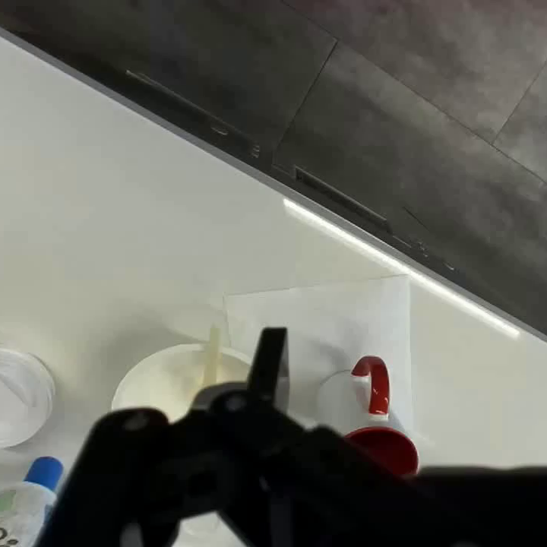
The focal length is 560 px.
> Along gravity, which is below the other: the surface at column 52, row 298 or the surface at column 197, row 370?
the surface at column 52, row 298
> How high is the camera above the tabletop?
approximately 49.1 cm
